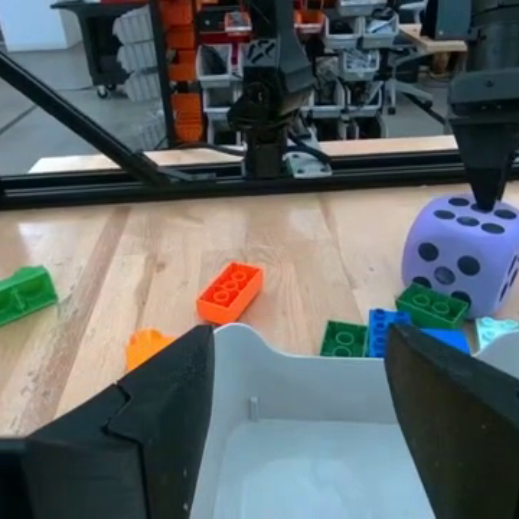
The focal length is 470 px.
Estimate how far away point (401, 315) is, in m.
0.358
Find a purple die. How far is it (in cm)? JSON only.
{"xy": [467, 244], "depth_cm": 35.3}
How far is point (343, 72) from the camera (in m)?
2.032
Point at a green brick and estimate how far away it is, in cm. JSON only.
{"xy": [9, 297], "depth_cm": 40.3}
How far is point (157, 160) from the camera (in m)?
0.707
